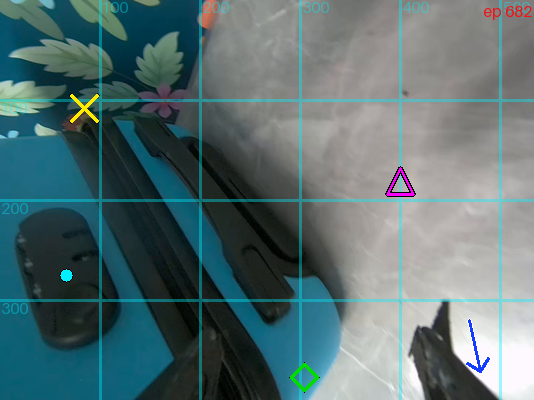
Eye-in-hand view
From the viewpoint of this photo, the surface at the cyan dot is 164 millimetres away.
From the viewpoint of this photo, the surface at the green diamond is 163 millimetres away.
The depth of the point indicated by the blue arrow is 135 millimetres.
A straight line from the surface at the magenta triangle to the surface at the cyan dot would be 202 millimetres long.
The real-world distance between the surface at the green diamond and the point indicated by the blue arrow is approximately 111 millimetres.
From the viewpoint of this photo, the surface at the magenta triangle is 150 millimetres away.
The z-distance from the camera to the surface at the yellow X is 345 millimetres.
